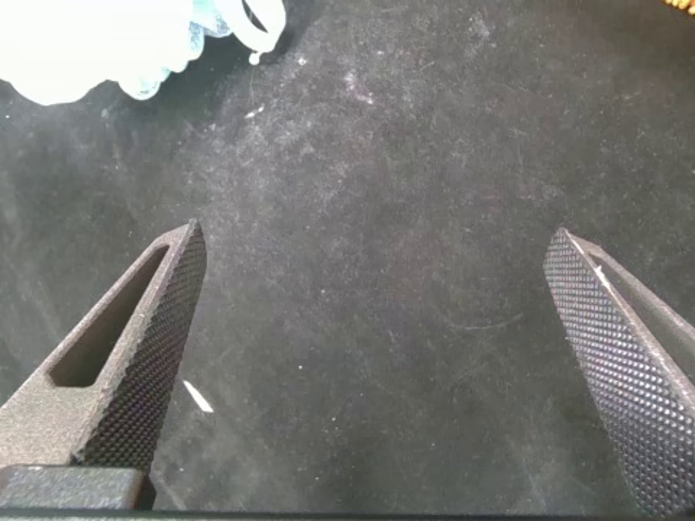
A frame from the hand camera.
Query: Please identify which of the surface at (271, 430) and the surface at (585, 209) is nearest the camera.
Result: surface at (585, 209)
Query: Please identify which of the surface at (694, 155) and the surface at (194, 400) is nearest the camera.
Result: surface at (694, 155)
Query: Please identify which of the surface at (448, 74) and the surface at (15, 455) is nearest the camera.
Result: surface at (15, 455)
